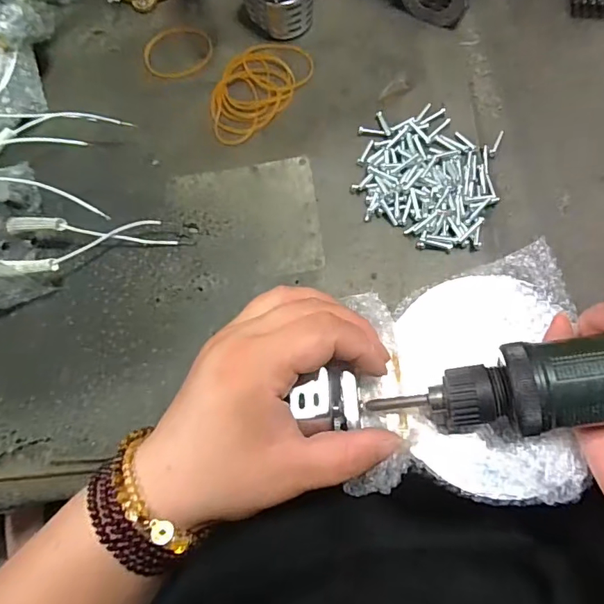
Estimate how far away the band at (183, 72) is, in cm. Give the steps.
Edge pixels: (142, 53), (214, 53)
Physical size ≈ 5.8 cm
Size in the image = 214 − 142 = 72 px
Focal length ≈ 470 px
Distance from the camera = focal length × physical size ÷ size in the image = 470 × 5.8 ÷ 72 = 37.9 cm
